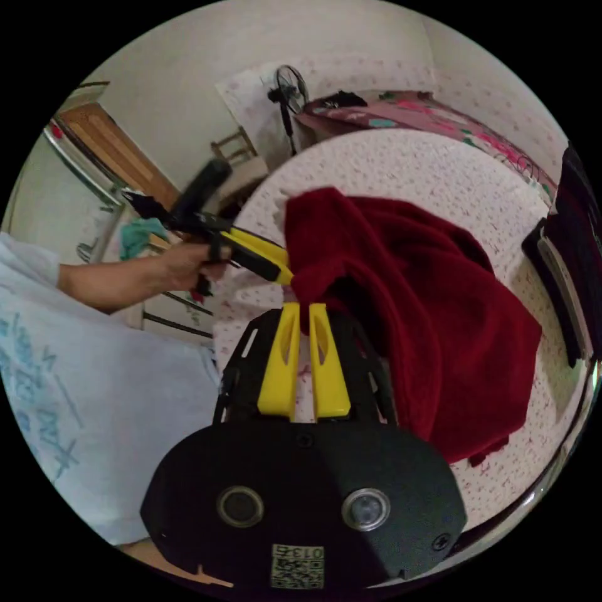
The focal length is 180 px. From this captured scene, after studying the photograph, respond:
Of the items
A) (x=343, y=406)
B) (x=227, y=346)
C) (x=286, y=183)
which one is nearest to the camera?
(x=343, y=406)

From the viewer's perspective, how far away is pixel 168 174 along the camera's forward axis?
3.822ft

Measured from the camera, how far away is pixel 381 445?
0.04 m

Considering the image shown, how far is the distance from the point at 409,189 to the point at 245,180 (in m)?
1.41

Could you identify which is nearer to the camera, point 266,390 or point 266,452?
point 266,452

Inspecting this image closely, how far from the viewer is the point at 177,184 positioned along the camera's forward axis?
4.278 feet

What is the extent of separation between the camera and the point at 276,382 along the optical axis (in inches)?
2.75

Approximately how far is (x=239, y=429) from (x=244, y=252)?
0.610 ft

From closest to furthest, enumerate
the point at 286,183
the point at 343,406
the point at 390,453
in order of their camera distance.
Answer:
the point at 390,453, the point at 343,406, the point at 286,183

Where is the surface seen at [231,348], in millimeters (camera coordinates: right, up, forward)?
(-138, -81, 321)

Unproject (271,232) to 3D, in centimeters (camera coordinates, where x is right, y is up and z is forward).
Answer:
(-7.4, 17.8, 39.7)

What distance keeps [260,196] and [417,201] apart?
1.435 ft

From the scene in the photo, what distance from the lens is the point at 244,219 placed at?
1.478 ft

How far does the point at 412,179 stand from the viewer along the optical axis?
1.115 feet

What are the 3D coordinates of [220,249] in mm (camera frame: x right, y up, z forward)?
(-96, 68, 189)

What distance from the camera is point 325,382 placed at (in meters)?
0.07

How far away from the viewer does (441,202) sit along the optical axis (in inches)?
11.61

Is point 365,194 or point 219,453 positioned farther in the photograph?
point 365,194

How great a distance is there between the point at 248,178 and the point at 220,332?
1481mm

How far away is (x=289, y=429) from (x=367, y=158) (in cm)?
65.4

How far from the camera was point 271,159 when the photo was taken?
4.699ft

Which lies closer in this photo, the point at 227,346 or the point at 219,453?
the point at 219,453
